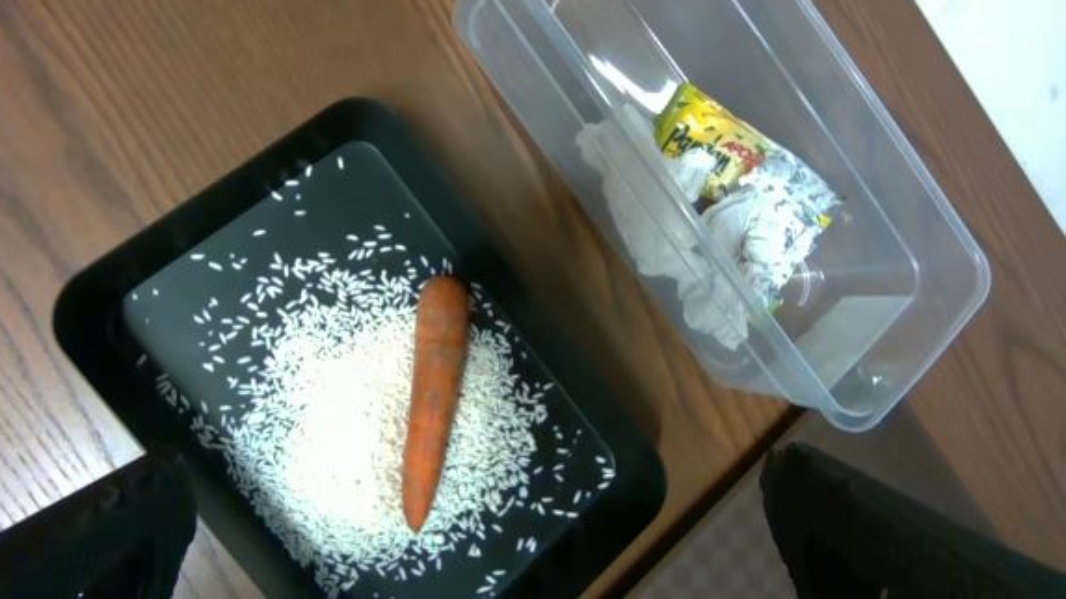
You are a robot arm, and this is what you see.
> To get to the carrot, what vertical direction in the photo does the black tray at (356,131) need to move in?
down
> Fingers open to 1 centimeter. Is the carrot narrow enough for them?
no
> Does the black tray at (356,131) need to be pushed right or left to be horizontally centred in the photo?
right
